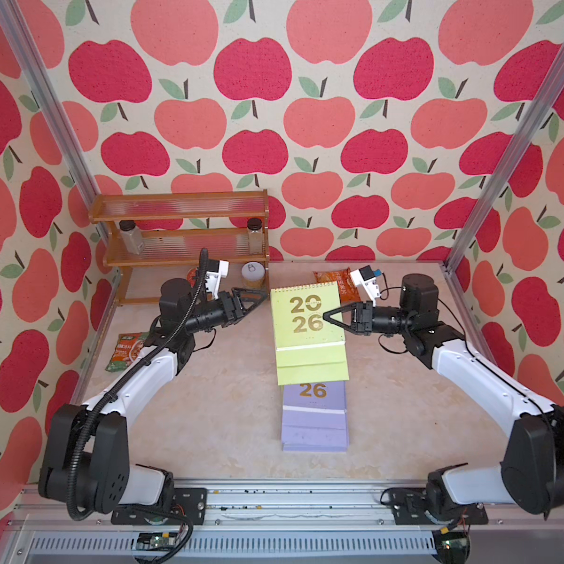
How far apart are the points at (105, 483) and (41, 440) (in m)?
0.565
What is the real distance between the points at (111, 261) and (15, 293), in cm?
30.4
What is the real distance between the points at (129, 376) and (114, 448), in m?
0.124
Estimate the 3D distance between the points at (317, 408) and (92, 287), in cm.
76.7
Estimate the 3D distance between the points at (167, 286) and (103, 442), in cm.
29.8
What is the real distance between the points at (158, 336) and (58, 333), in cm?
42.0
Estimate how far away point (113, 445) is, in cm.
42.5
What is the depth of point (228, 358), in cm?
99.7
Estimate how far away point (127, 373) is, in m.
0.524
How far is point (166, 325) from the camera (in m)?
0.664
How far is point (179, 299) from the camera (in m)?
0.626
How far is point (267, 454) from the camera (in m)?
0.828
